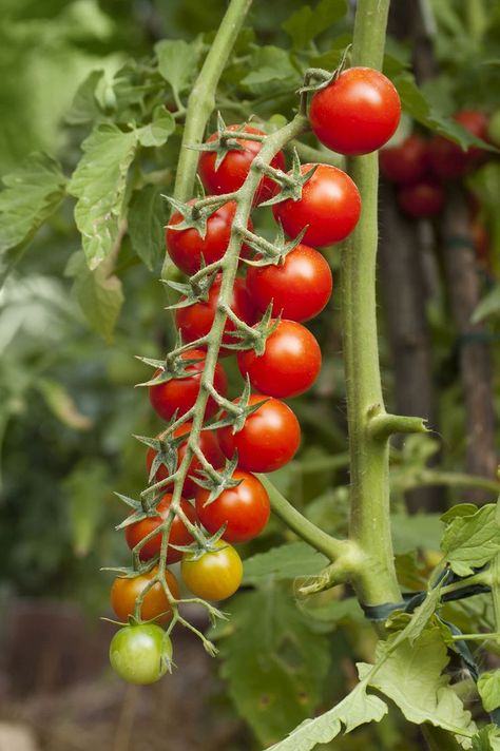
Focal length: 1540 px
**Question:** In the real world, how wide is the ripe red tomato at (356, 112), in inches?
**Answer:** about 1 inch

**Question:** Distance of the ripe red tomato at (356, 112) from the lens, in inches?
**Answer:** about 20 inches

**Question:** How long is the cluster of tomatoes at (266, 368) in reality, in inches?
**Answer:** about 8 inches

